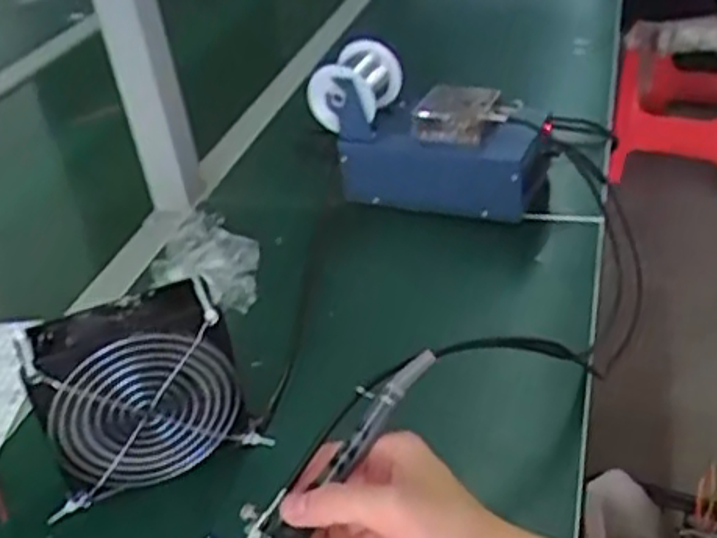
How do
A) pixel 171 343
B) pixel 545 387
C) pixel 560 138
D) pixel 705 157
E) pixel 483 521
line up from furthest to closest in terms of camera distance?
pixel 705 157 > pixel 560 138 > pixel 545 387 > pixel 171 343 > pixel 483 521

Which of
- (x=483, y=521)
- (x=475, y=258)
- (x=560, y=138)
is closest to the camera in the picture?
(x=483, y=521)

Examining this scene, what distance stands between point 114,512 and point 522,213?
42.7 cm

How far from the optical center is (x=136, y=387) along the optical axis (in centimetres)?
53.7

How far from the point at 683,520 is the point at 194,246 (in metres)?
0.918

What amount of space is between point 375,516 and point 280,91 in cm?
88.4

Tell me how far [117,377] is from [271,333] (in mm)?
163

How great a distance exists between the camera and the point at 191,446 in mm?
567

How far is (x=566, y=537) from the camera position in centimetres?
69.8

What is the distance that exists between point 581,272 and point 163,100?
0.422 meters

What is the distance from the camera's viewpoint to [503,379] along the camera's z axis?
0.570m

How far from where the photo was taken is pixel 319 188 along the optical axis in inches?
33.55

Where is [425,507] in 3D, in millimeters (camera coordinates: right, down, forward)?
(34, 120, 438)

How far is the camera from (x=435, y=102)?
0.801m

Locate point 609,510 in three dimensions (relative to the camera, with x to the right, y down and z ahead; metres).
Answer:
(0.367, 0.352, 1.260)

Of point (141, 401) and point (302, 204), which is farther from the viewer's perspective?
point (302, 204)

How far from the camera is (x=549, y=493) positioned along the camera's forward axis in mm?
671

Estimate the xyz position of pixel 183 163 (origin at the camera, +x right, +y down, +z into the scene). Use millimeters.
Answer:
(-169, -102, 856)

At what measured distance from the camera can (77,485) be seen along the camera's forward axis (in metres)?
0.558

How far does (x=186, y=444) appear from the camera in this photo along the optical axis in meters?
0.565

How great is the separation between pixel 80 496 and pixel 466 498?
0.841ft

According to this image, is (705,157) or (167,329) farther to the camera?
(705,157)
